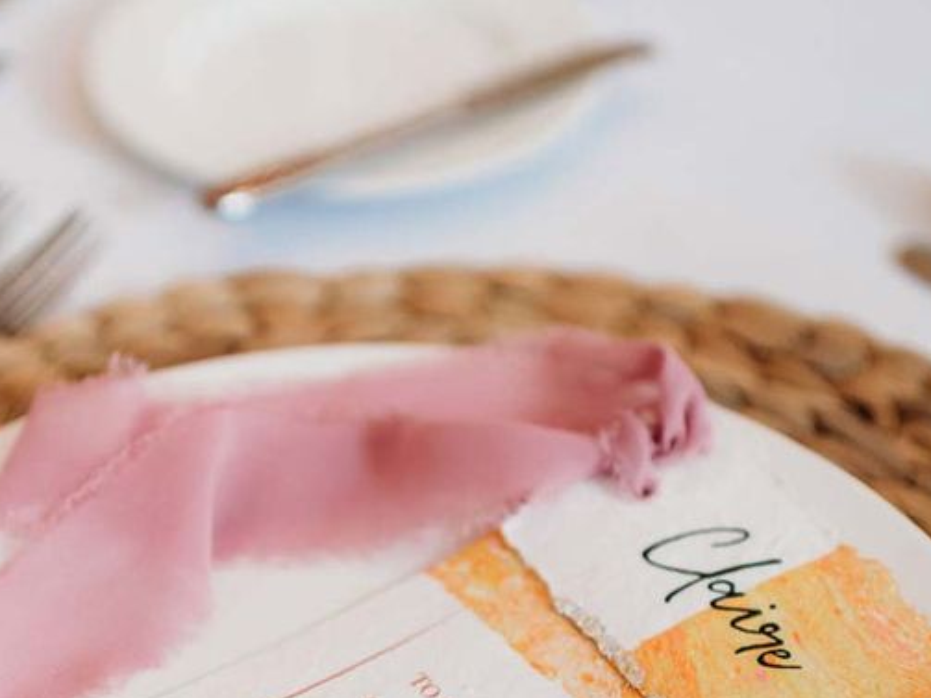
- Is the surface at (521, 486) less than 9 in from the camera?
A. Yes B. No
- B.
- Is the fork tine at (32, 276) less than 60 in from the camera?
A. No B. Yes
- B.
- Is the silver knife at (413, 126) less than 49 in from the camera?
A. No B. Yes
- B.
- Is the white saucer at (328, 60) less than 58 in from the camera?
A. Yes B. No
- A.
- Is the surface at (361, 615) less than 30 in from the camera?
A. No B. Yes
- B.
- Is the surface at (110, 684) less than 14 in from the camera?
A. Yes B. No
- B.
